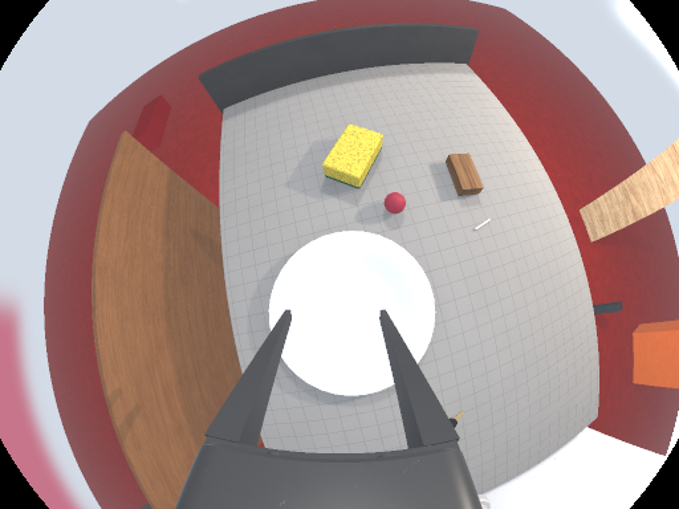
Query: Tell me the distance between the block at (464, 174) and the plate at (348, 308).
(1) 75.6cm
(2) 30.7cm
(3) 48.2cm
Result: 2
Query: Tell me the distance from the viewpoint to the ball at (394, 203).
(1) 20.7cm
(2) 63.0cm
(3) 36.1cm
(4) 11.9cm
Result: 3
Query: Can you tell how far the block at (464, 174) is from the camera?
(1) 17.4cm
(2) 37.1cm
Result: 2
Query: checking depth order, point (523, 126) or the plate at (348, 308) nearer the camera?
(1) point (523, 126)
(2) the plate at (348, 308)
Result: 2
